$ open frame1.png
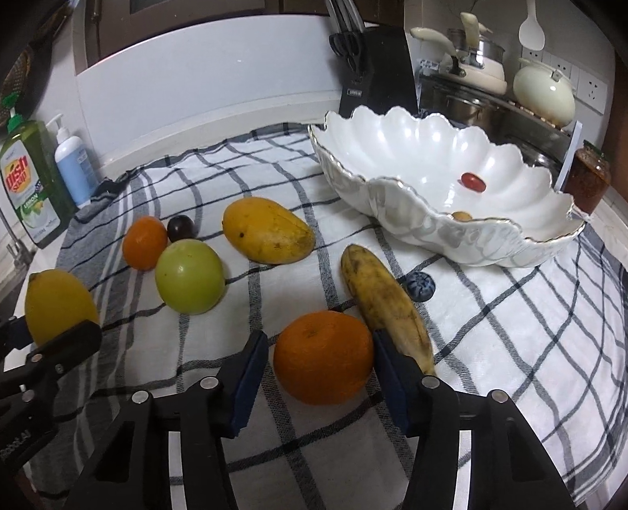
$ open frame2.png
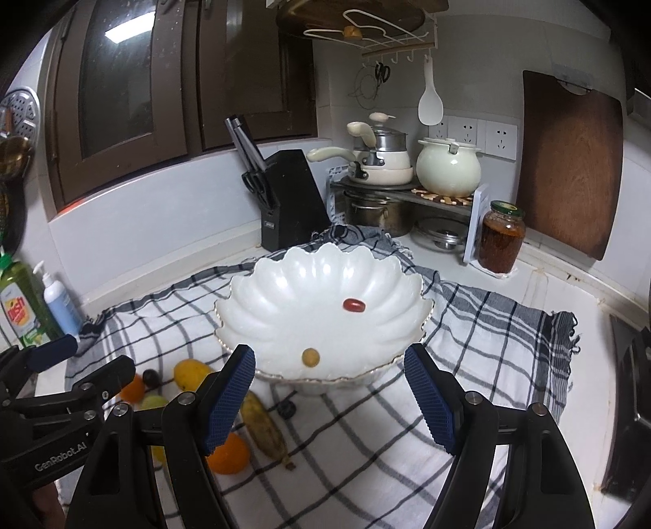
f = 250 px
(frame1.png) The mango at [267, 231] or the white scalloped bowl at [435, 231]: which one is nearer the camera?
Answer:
The white scalloped bowl.
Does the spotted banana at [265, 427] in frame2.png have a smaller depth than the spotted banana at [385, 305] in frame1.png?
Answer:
No.
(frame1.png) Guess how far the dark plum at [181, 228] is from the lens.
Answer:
0.191 meters.
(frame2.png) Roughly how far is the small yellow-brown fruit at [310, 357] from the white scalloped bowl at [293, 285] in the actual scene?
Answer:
0.153 meters.
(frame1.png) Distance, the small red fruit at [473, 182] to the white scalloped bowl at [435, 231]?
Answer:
0.181 meters.
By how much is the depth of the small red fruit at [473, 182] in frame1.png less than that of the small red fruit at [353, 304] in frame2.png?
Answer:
0.134 meters.
